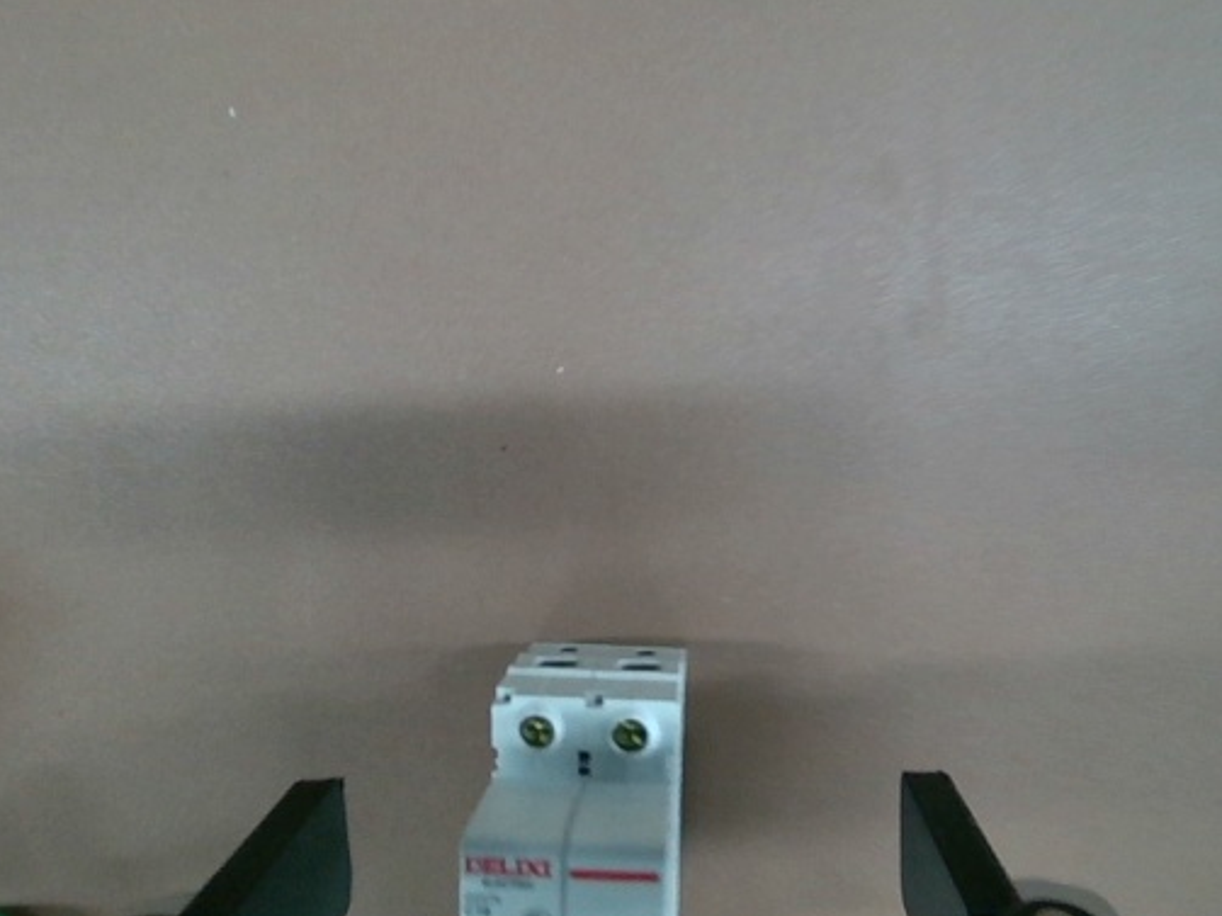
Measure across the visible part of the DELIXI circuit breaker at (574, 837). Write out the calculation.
True span: about 3.7 cm
Edges: (464, 834), (678, 841)
Span in pixels = sqrt((678 - 464)^2 + (841 - 834)^2) = 214 px
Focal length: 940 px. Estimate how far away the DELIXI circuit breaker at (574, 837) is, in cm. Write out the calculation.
Depth = focal length * true span / span in pixels = 940 * 3.7 / 214 = 16.3 cm
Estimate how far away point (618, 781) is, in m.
0.18
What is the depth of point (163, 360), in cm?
21.8
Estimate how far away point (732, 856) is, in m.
0.22
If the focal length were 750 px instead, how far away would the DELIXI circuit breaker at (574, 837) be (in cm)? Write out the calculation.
Depth = focal length * true span / span in pixels = 750 * 3.7 / 214 = 13.0 cm
